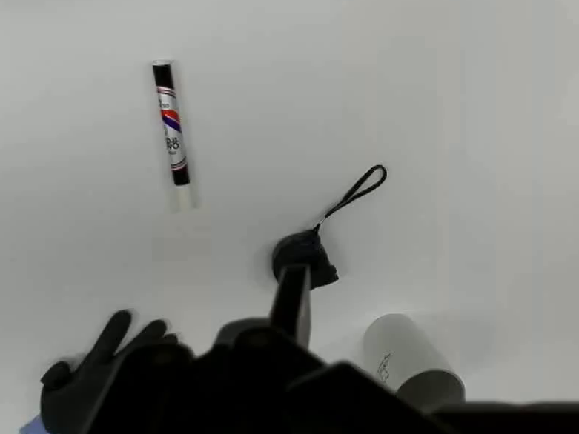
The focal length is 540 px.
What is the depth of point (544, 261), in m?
0.69
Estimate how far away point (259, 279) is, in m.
0.60
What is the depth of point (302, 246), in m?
0.57
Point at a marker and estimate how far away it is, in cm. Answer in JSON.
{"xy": [161, 65], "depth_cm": 49.6}
